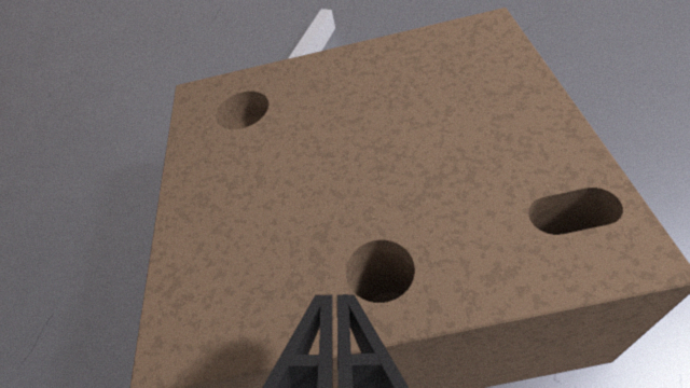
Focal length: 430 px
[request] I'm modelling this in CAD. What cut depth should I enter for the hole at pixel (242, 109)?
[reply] ~13 mm.
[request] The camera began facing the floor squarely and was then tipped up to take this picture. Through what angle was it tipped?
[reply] ~38 degrees.
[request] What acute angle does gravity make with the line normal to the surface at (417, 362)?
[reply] ~90 degrees.
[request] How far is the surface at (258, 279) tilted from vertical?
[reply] ~90 degrees.
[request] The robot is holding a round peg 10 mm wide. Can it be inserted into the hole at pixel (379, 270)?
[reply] Yes.
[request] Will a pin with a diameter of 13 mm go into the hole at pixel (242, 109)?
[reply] Yes.
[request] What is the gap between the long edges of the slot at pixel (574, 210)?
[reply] ~13 mm.
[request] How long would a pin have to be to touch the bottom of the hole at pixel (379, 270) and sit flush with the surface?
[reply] ~37 mm.
